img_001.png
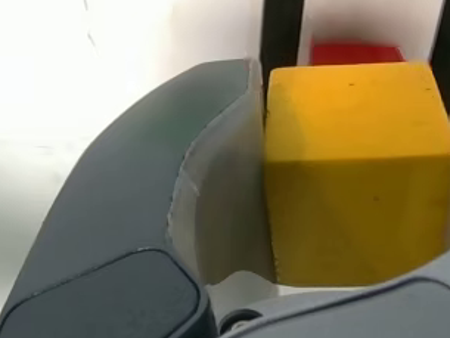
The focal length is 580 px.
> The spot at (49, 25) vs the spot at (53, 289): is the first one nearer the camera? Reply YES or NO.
NO
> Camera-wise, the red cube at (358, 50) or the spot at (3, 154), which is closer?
red cube at (358, 50)
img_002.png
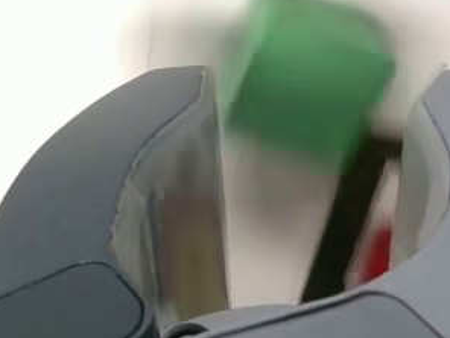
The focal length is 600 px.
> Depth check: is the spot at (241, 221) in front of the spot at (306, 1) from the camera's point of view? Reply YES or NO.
NO
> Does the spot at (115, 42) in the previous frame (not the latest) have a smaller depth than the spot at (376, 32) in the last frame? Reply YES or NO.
NO
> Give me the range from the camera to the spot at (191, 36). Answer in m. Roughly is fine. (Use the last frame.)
0.20
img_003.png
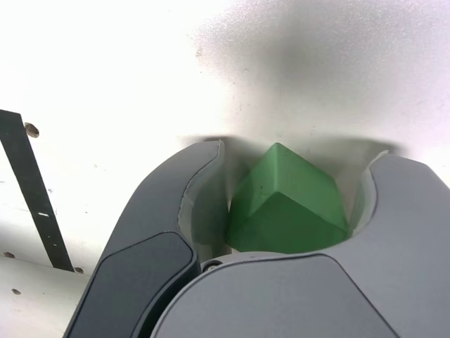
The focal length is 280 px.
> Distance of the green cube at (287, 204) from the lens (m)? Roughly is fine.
0.11
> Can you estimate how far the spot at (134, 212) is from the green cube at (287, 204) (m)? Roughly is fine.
0.06
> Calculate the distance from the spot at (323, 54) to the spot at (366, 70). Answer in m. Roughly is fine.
0.02
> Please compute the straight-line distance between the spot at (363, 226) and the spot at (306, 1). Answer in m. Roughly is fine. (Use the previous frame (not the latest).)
0.11
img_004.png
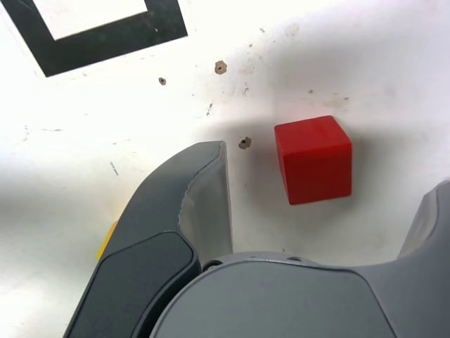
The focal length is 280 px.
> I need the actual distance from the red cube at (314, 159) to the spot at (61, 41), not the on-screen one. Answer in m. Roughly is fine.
0.17
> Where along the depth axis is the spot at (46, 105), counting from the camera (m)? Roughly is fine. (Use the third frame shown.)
0.15
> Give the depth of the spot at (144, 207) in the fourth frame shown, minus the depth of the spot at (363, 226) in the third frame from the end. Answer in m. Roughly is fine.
-0.17
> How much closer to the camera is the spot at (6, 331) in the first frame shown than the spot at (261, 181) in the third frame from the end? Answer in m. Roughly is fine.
0.17
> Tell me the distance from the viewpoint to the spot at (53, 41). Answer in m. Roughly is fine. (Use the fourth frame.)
0.17
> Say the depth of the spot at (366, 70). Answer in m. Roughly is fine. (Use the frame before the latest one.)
0.11
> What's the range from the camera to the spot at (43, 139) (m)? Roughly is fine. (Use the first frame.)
0.30
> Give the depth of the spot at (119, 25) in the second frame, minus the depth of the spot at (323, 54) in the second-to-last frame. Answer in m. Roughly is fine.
0.09
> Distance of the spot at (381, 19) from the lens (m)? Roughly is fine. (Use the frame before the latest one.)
0.10
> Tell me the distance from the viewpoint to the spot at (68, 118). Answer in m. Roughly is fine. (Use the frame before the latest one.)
0.15
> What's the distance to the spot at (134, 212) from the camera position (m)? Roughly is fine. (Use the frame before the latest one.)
0.08
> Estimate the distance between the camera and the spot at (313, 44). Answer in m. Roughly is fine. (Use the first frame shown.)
0.26
